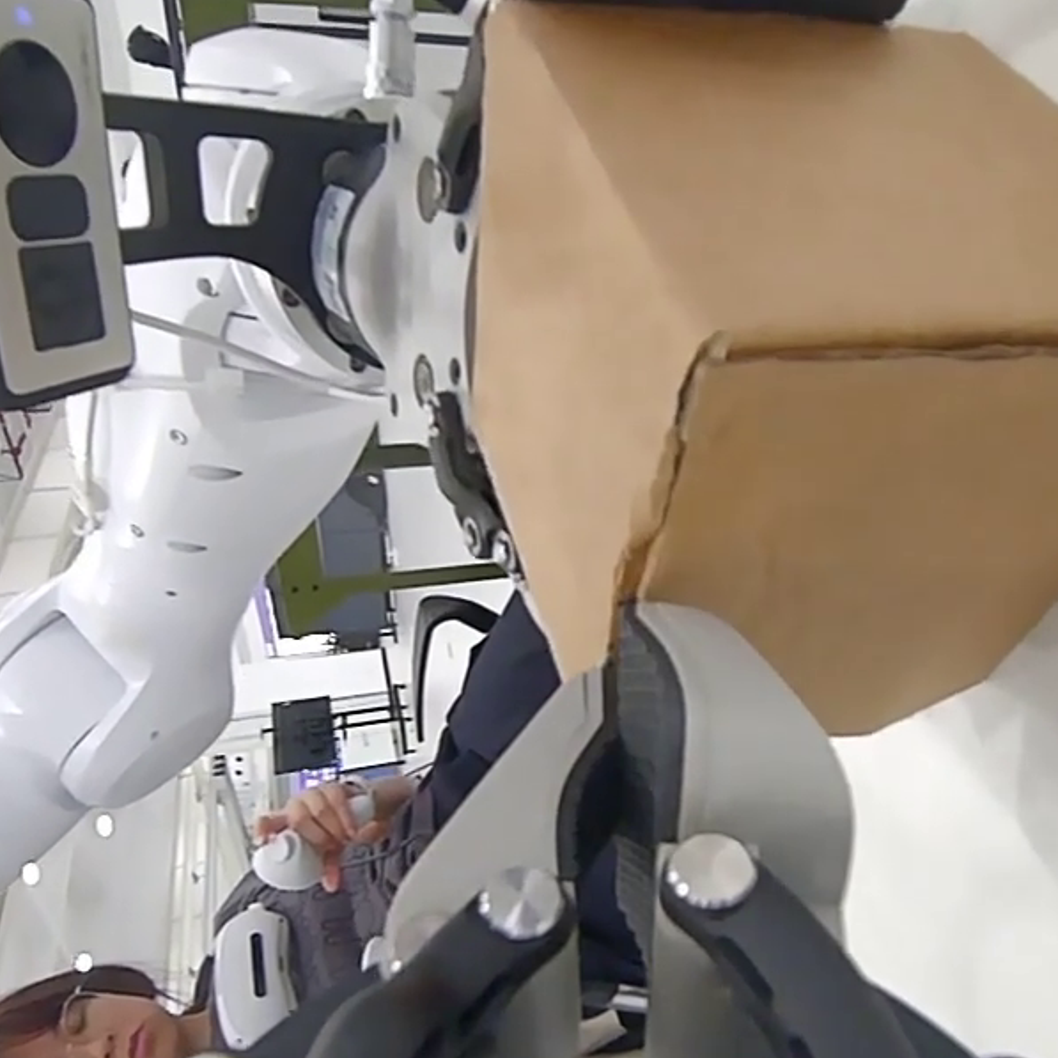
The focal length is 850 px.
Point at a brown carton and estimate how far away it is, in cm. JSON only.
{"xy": [835, 344], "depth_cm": 8.2}
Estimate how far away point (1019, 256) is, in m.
0.095
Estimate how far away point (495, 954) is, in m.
0.081
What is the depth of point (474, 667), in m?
0.837
